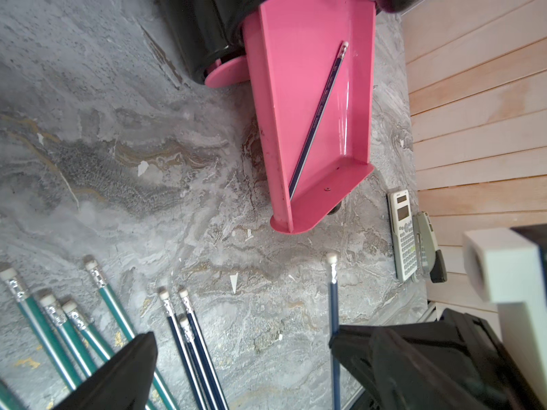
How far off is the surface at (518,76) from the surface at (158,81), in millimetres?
Approx. 677 mm
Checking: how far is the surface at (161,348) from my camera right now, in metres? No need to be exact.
Approx. 0.18 m
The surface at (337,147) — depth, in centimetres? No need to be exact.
Approx. 30 cm
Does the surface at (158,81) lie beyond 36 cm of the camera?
No
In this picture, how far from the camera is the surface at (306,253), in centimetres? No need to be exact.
Approx. 30 cm
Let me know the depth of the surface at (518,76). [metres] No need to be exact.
Approx. 0.49 m
